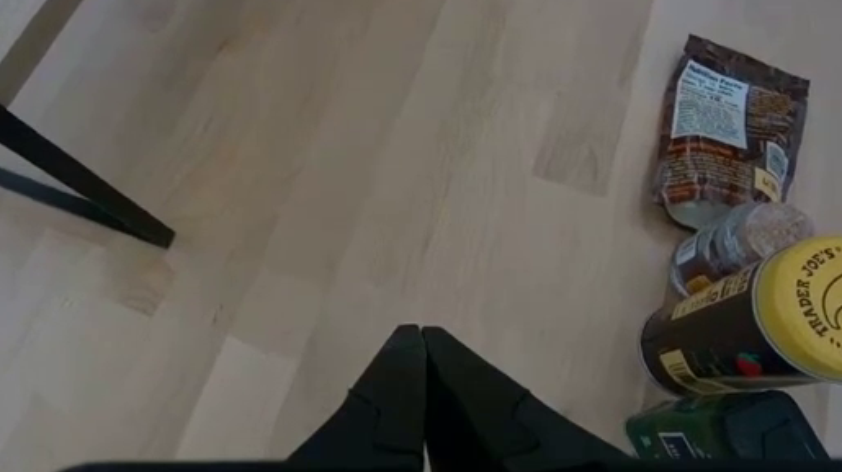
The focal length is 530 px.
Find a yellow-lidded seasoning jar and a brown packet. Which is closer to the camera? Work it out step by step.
Yellow-lidded seasoning jar: at (788, 324), depth ~ 17.1 cm
Brown packet: at (734, 100), depth ~ 30.5 cm
Compare the depths: 17.1 < 30.5
Answer: yellow-lidded seasoning jar
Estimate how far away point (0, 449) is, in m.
0.273
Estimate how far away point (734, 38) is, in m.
0.333
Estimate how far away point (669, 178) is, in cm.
28.7
